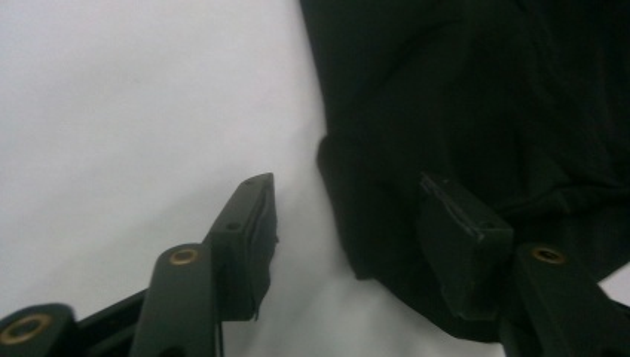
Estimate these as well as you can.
What's the camera's distance to the spot at (26, 112)? Answer: 111 mm
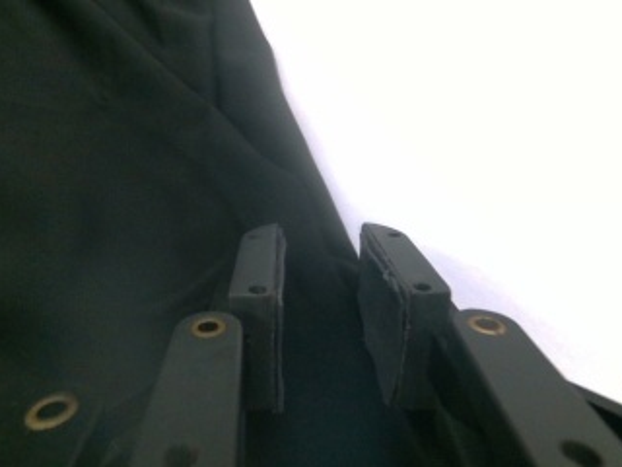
What's the camera's distance to the spot at (488, 104)? Answer: 178 mm
